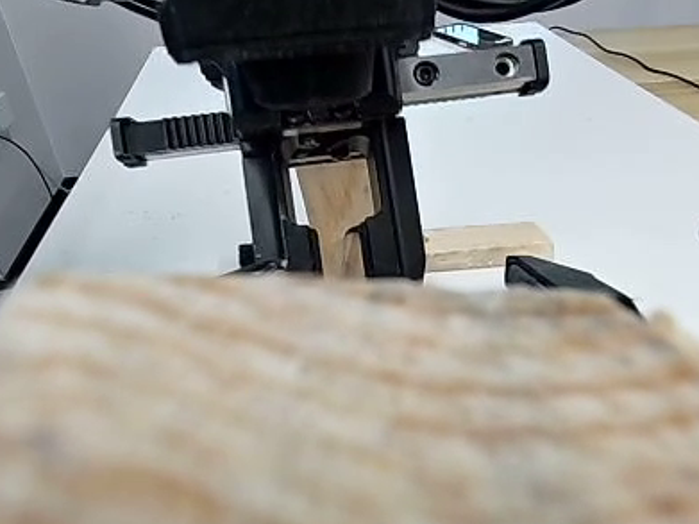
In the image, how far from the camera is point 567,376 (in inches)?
2.76

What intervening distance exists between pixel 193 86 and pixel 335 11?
2.548 ft

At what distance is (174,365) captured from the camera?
2.71 inches

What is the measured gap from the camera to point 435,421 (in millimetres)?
66

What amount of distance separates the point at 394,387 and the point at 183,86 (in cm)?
83.1

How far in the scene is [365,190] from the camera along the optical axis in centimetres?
17.2

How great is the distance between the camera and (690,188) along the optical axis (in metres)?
0.456

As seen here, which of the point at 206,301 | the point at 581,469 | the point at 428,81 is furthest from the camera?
the point at 428,81

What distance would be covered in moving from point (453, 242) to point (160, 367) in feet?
1.189

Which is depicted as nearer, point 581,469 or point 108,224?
point 581,469

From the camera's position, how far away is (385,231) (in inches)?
6.18

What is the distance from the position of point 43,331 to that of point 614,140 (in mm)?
583

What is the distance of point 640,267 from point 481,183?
0.551 feet

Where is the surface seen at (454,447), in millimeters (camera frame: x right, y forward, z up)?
(12, 63, -22)

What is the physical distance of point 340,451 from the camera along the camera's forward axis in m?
0.061

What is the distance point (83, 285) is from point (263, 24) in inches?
2.10

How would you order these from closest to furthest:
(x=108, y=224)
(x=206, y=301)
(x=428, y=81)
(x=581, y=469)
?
(x=581, y=469)
(x=206, y=301)
(x=428, y=81)
(x=108, y=224)

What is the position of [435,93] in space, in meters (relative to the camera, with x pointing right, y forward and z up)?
(0.027, 0.170, 0.053)

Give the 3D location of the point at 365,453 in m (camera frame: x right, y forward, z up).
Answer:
(0.002, 0.061, -0.022)

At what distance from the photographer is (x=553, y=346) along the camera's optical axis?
0.075 m

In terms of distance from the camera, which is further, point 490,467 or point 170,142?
point 170,142

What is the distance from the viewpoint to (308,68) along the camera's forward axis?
0.117 m

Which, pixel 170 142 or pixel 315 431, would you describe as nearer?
pixel 315 431
